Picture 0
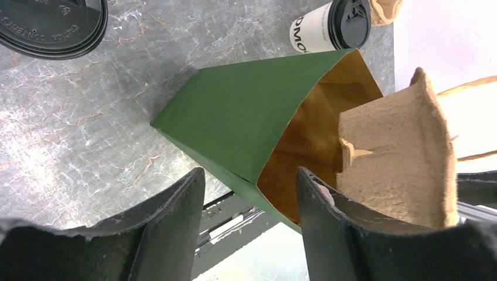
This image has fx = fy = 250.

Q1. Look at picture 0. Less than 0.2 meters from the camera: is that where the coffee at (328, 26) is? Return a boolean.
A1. false

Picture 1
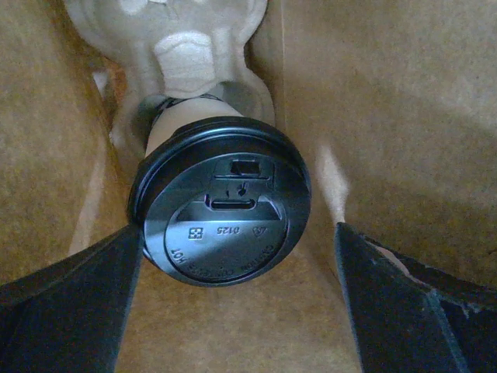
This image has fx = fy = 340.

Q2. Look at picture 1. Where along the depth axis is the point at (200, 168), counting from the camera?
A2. ~0.133 meters

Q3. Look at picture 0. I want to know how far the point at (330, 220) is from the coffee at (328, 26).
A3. ~0.366 meters

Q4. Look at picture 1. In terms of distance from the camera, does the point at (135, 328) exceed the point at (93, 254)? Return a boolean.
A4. true

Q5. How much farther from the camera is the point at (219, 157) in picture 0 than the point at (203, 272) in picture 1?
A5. 0.026 meters

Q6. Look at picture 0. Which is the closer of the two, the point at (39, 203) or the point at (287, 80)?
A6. the point at (287, 80)

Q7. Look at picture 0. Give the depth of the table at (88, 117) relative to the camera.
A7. ~0.314 meters

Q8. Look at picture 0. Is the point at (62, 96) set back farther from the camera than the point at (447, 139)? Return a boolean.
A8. true

